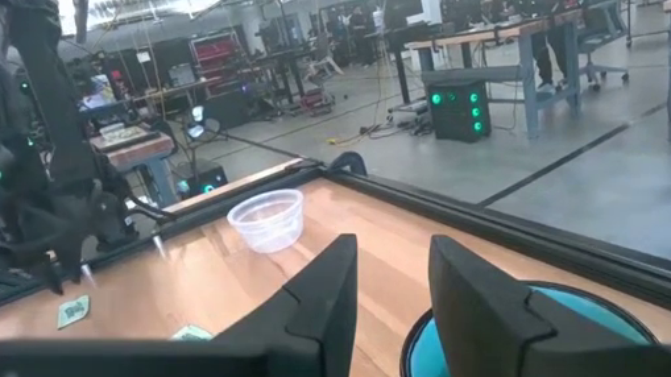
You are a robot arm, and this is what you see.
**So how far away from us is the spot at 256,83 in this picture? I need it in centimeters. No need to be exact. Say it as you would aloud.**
four hundred seventy-seven centimetres

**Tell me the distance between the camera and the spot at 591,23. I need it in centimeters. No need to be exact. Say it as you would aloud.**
three hundred fifty-eight centimetres

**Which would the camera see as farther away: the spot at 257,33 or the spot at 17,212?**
the spot at 257,33

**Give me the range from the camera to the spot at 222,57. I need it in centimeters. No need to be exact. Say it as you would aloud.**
four hundred sixty-three centimetres

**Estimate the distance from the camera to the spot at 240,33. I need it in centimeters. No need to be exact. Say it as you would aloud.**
four hundred sixty-four centimetres

